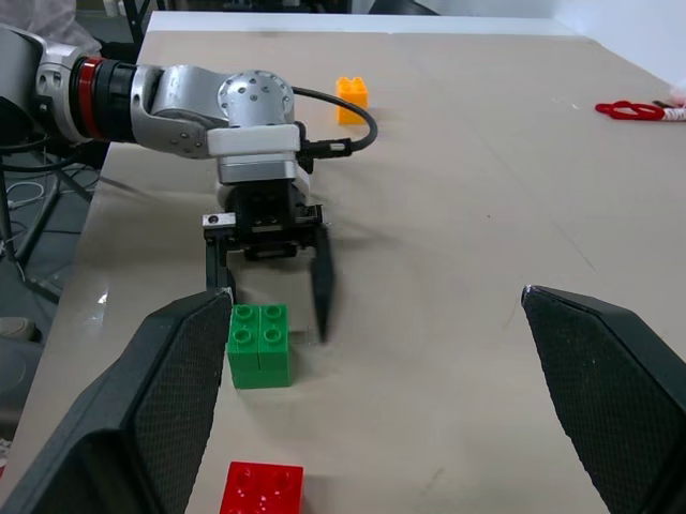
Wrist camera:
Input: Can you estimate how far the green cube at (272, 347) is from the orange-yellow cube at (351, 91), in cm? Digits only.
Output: 32.1
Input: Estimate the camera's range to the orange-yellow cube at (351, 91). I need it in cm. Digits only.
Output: 44.9
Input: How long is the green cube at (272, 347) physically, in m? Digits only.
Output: 0.036
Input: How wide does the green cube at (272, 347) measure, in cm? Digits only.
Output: 1.5
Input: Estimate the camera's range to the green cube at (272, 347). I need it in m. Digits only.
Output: 0.224
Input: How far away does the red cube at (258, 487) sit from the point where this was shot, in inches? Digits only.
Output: 6.8
